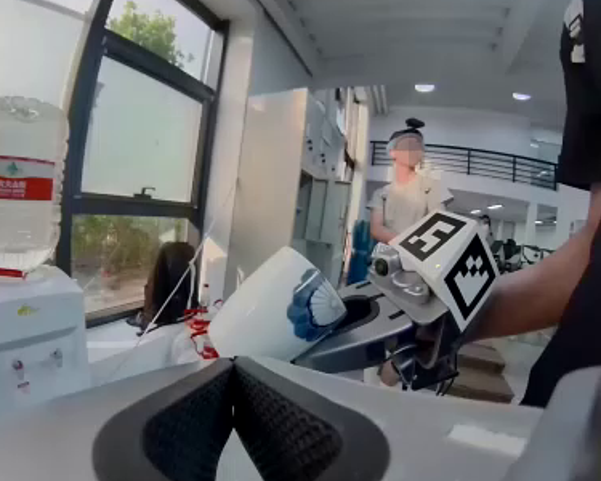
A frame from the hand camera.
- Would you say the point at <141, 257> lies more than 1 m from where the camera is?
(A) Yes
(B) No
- A
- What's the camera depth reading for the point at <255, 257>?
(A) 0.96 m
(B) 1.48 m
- B
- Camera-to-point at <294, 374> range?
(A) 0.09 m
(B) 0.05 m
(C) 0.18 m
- A
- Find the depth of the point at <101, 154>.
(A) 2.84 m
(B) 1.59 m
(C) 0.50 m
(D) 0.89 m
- D
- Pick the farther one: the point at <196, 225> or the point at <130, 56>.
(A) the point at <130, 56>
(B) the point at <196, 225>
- B
